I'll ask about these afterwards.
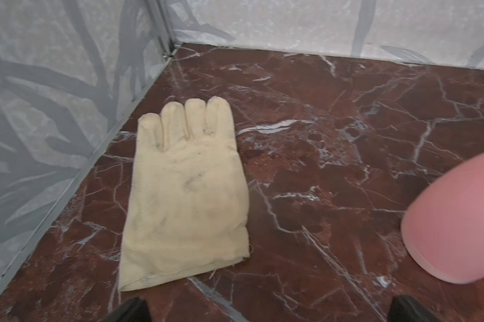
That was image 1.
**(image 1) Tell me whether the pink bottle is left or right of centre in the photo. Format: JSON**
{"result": "right"}

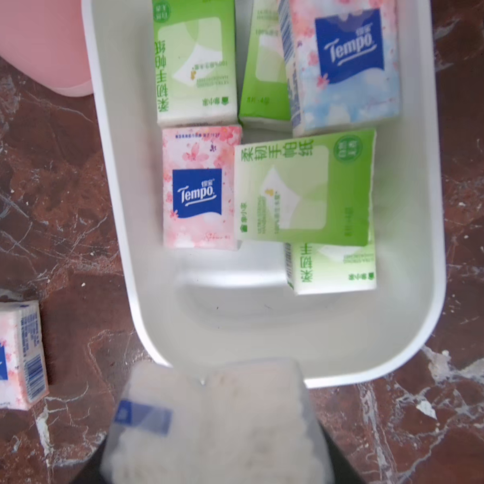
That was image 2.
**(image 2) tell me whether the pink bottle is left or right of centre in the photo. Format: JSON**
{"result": "left"}

